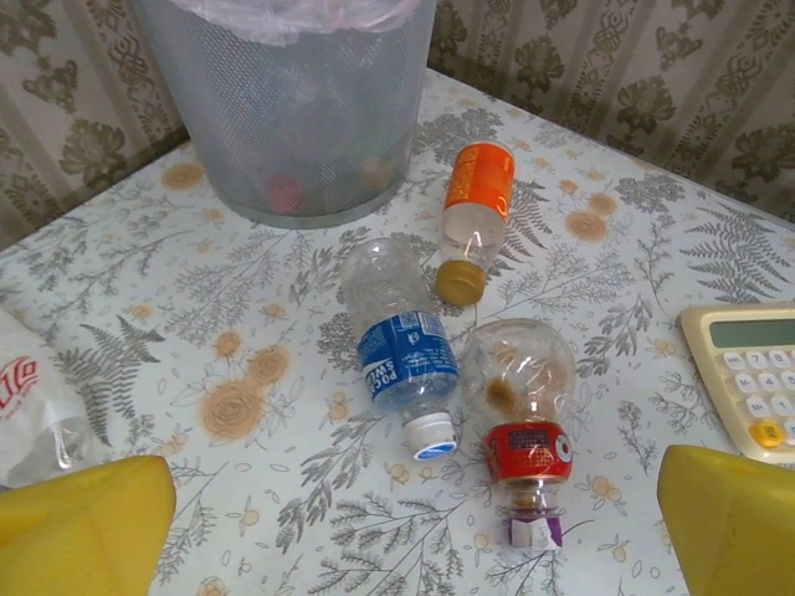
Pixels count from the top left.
### If the image were mirrored left-to-right, which side would the blue-labelled bottle at pixel (406, 359) be on relative to the calculator, right or left?
Right

### Camera's view: is leftward or rightward the way to push the blue-labelled bottle at pixel (406, 359) so it ends up touching the calculator?
Rightward

### Because of the red-labelled bottle at pixel (517, 360), which side of the frame is the safe lane, left or right?
Left

